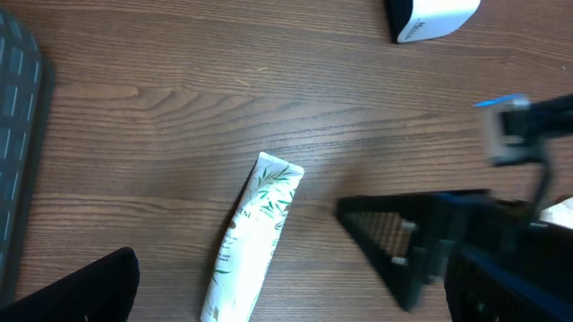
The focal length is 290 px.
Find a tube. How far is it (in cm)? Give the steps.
Location: (260, 217)
Opposite edges: (226, 234), (273, 251)
Span in pixels = sqrt((273 - 226)^2 + (251 - 234)^2) = 50 px
Physical span ≈ 5.2 cm
Depth = focal length * physical span / span in pixels = 290 * 5.2 / 50 = 30.2 cm
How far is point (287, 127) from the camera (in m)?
0.348
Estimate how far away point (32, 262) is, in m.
0.298
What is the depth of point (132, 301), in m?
0.092
